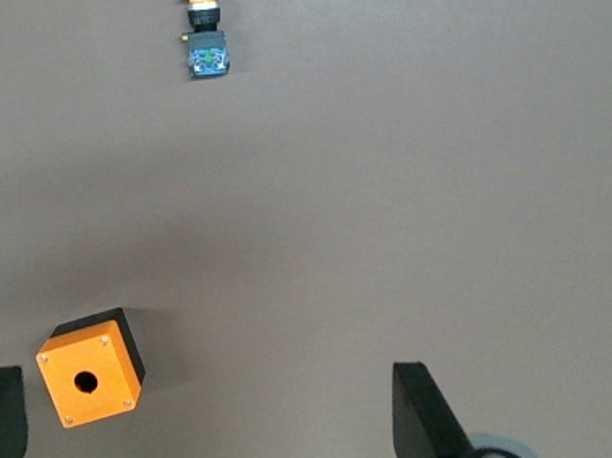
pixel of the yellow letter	No yellow letter in this image.
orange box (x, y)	91,368
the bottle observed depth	No bottle in this image.
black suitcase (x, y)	Not in frame.
